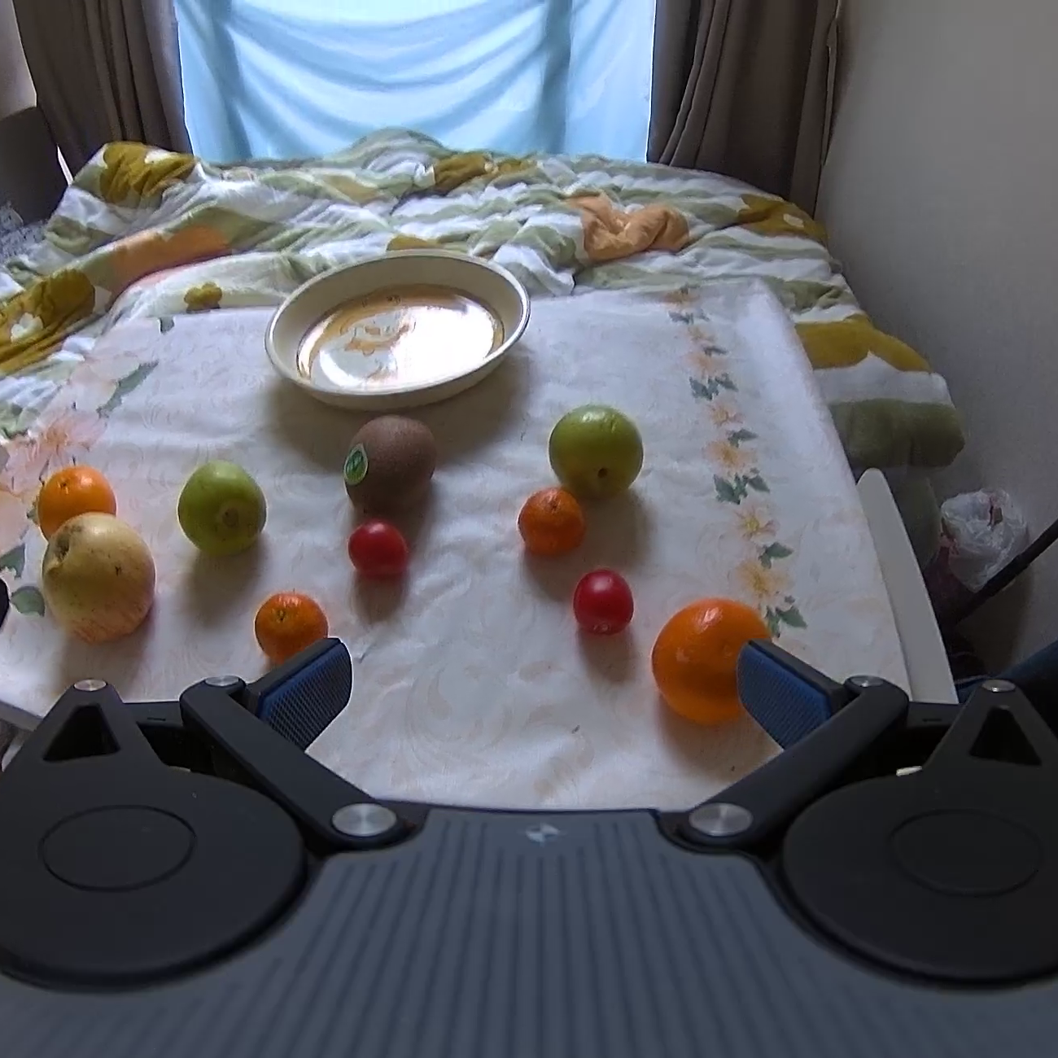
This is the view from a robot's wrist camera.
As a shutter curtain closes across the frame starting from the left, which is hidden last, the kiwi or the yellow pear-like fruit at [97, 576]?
the kiwi

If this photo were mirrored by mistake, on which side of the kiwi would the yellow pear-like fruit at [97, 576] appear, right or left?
right

